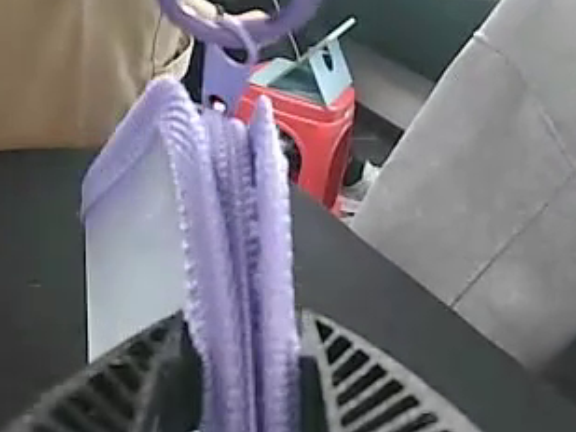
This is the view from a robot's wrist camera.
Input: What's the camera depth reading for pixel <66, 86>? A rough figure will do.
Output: 69 cm
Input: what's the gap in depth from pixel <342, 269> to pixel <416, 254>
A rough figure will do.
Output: 14 cm
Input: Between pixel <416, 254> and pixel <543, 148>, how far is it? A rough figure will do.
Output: 15 cm
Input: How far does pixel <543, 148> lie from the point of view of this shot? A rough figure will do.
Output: 71 cm
